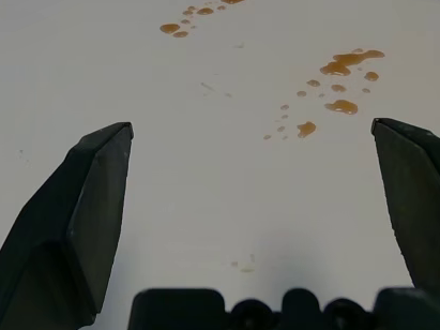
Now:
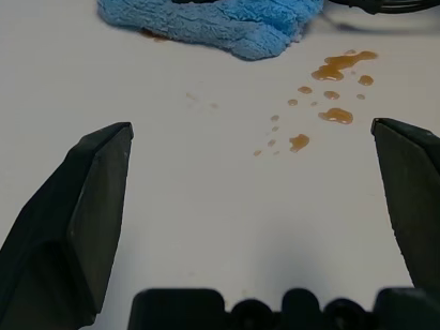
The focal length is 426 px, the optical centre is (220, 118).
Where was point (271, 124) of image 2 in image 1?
[280, 113]
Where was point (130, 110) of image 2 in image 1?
[147, 95]
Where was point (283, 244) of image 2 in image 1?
[288, 220]
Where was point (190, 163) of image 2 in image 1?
[203, 145]
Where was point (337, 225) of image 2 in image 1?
[340, 205]
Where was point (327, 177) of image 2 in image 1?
[331, 162]
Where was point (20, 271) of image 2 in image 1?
on the gripper
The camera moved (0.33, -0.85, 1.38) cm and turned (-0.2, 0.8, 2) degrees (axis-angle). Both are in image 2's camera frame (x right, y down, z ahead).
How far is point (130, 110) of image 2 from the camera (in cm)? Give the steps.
In image 1: (147, 95)
Lens distortion: small
Without the rotation = (147, 95) rotated by (0.2, -0.8, -2) degrees = (140, 96)
Disparity in y = 96 - 110 = -14 px
Pixels from centre = 96 - 118 = -22 px
Depth = (focal length * move down - pixels from centre * move ahead) / disparity = (426 * (-0.85) - (-22) * 1.38) / (-14) = (-362.1 - (-30.36)) / (-14) = -331.74 / (-14) = 23.7 cm
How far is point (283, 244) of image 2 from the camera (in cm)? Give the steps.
In image 1: (288, 220)
Lens distortion: small
Without the rotation = (288, 220) rotated by (0.2, -0.8, -2) degrees = (285, 216)
Disparity in y = 216 - 244 = -28 px
Pixels from centre = 216 - 118 = 98 px
Depth = (focal length * move down - pixels from centre * move ahead) / disparity = (426 * (-0.85) - 98 * 1.38) / (-28) = (-362.1 - 135.24) / (-28) = -497.34 / (-28) = 17.8 cm
